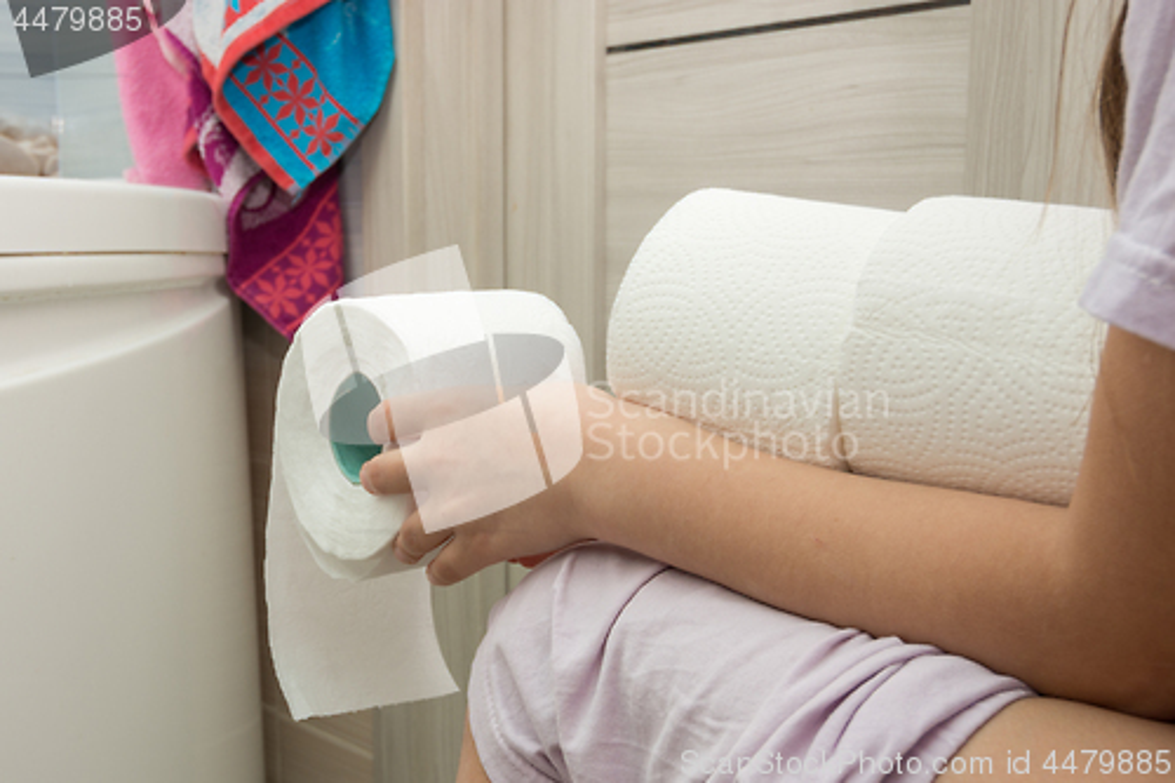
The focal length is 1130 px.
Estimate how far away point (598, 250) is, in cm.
54.4
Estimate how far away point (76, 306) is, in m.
0.453
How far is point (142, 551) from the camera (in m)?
0.495
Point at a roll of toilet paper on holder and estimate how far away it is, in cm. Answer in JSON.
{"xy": [351, 527], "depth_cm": 38.3}
